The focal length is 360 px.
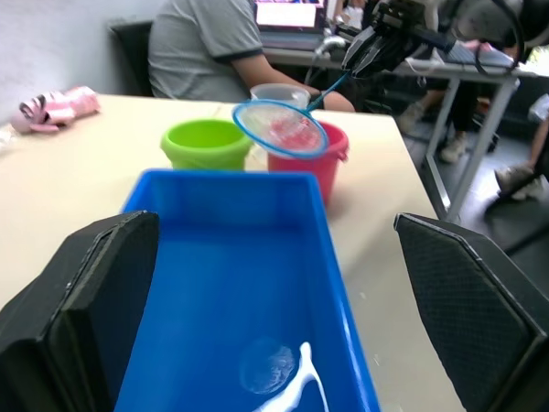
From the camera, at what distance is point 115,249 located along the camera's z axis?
0.069m

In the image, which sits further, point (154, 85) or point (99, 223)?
point (154, 85)

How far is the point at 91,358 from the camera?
0.061m

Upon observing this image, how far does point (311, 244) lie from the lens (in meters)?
0.337

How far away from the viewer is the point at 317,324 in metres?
0.293

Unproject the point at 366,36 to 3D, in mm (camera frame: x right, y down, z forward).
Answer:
(100, -185, 392)

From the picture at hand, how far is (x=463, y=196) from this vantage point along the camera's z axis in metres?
1.415

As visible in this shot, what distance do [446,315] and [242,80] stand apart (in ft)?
3.416

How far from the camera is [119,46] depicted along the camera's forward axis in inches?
38.46

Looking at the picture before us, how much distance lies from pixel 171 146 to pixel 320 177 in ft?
0.591

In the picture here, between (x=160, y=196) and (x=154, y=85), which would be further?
(x=154, y=85)

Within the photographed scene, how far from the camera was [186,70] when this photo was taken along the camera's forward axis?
0.997 m

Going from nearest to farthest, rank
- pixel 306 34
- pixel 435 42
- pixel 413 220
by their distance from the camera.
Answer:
1. pixel 413 220
2. pixel 435 42
3. pixel 306 34

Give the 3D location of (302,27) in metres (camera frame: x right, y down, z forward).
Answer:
(0.102, -0.665, 1.332)

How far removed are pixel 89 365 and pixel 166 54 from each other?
42.17 inches

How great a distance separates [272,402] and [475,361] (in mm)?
223

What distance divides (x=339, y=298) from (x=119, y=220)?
0.195 metres

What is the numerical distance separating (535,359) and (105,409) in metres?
0.075

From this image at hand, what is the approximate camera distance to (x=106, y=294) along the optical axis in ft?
0.208

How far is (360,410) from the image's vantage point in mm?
196

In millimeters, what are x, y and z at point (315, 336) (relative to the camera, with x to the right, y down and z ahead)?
(33, 108, 298)

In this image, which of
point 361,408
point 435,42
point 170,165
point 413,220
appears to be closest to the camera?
point 413,220

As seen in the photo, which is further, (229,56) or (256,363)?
(229,56)
